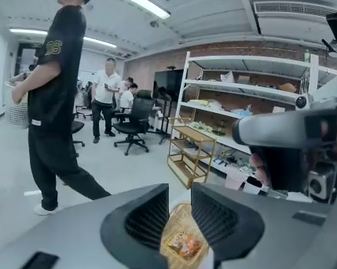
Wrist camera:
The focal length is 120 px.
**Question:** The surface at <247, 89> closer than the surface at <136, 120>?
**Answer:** Yes

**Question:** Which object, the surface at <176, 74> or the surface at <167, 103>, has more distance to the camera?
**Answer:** The surface at <167, 103>

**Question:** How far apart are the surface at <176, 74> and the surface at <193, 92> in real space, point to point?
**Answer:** ~2 feet

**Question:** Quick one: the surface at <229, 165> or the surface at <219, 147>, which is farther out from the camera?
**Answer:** The surface at <219, 147>

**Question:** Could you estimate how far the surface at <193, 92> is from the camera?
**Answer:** ~8 feet

